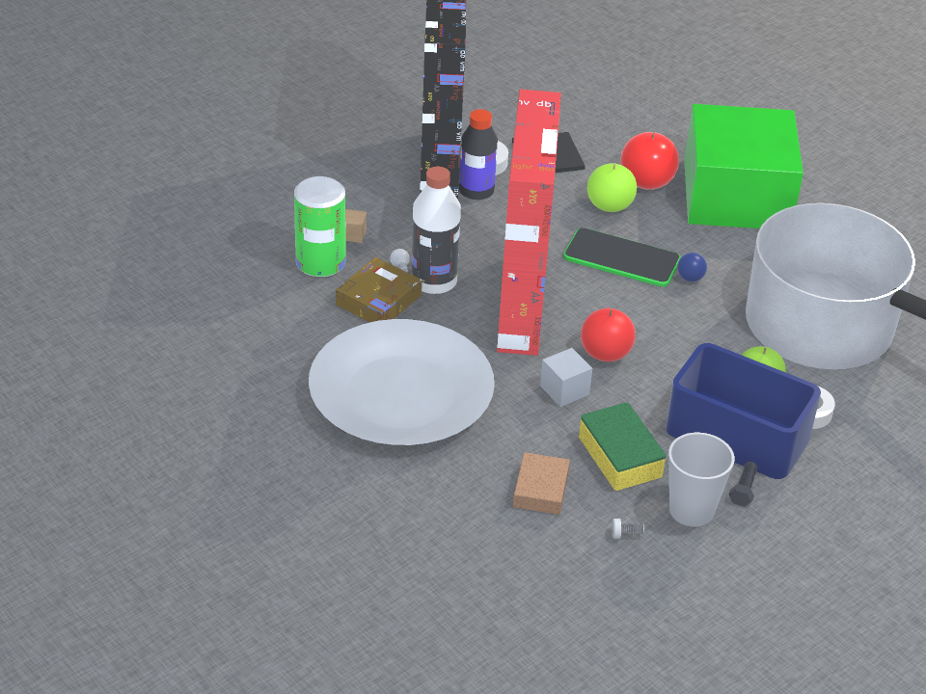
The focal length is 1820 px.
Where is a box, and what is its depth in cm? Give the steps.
Location: (529, 221)
Edge pixels: (516, 353), (539, 90)
Size in the image = sqrt((539 - 516)^2 + (353 - 90)^2) = 264 px
Real size ≈ 33.0 cm
Depth = focal length * real size / size in the image = 1820 * 33.0 / 264 = 227.5 cm
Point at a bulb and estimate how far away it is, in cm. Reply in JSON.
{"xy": [400, 259], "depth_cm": 239.8}
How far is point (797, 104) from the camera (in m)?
2.748
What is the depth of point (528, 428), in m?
2.199
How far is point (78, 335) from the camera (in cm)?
229.1
